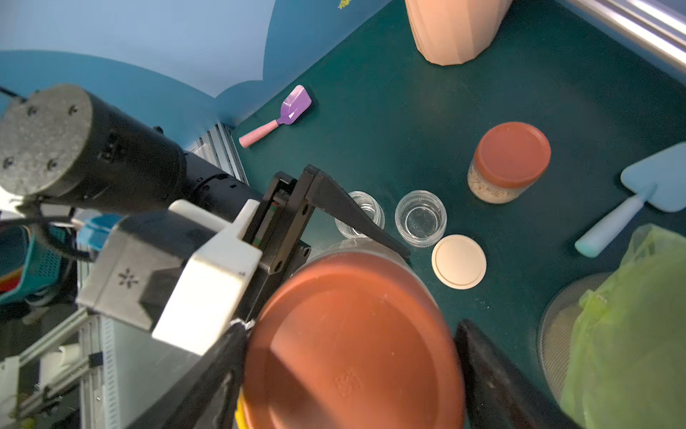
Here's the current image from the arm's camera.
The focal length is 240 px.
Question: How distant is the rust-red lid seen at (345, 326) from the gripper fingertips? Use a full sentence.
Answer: The distance from the fingertips to the rust-red lid seen at (345, 326) is 2.3 centimetres.

